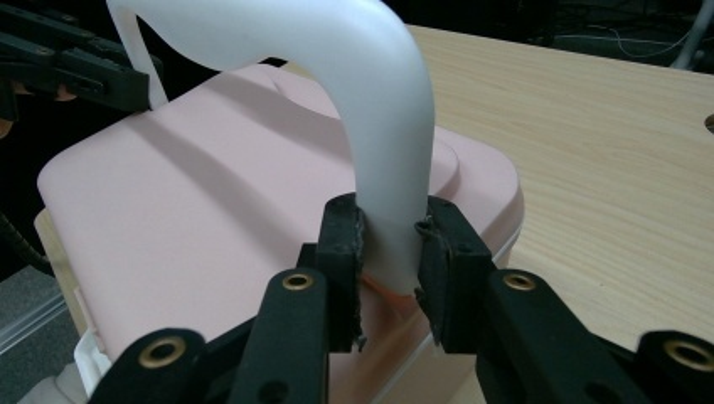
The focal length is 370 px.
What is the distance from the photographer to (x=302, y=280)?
0.226ft

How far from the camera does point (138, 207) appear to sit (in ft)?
0.532

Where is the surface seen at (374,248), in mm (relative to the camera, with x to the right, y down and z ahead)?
(5, 12, 93)

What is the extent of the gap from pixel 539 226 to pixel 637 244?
66 millimetres

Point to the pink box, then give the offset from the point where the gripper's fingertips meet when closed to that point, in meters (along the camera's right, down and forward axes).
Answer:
(194, 194), offset (-0.081, -0.010, 0.051)

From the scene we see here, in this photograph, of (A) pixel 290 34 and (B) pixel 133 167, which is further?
(B) pixel 133 167

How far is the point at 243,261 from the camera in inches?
4.52

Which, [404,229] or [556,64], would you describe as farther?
[556,64]

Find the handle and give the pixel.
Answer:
(379, 108)

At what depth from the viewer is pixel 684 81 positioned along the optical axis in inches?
15.16

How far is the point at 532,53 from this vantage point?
48.0cm

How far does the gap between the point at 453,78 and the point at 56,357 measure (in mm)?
1286

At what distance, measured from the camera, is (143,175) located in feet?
0.582

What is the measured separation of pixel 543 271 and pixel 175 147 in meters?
0.255

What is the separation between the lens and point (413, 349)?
0.102 metres

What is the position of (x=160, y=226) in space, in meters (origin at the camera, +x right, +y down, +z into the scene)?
(-0.079, 0.010, 0.147)

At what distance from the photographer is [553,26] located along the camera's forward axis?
5.569 feet

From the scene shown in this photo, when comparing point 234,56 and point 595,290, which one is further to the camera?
point 595,290

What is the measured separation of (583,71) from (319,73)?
463 mm
